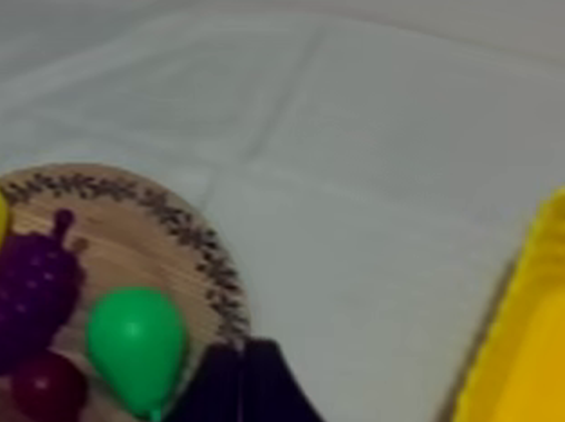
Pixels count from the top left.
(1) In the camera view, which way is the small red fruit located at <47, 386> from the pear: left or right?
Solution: Left.
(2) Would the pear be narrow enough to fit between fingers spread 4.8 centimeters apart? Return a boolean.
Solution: False
